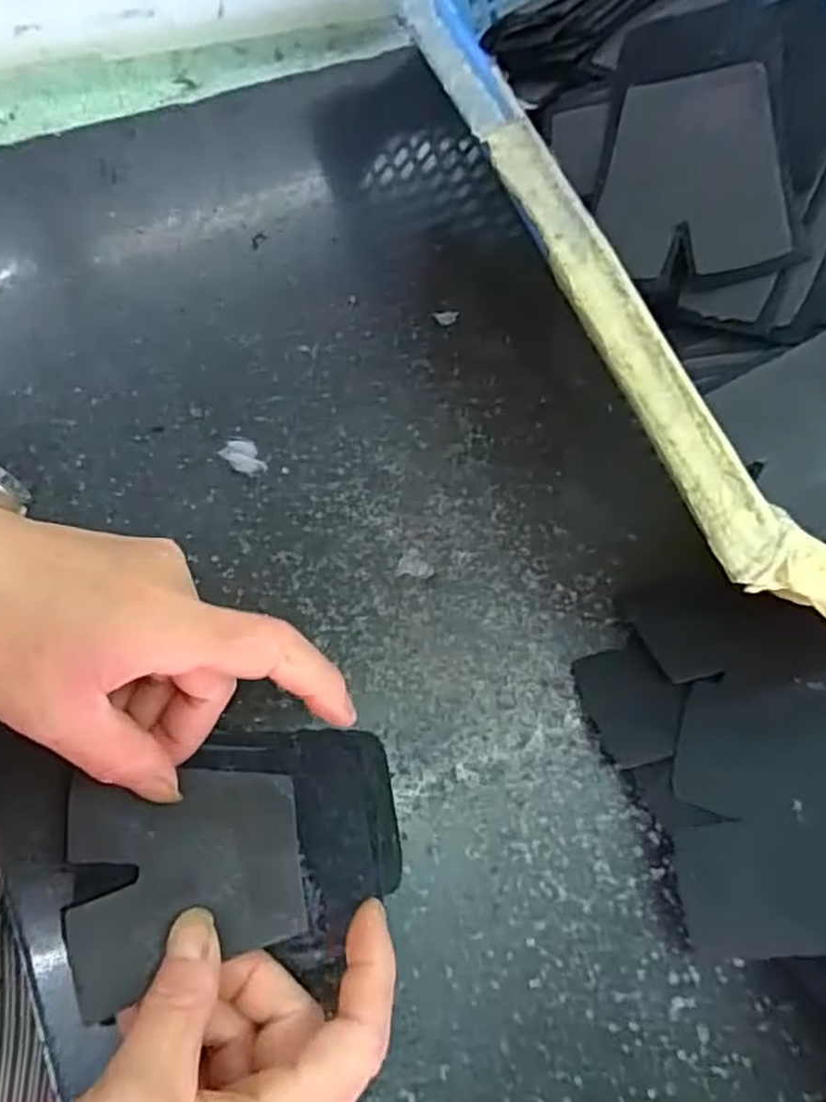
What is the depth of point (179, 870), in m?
0.233
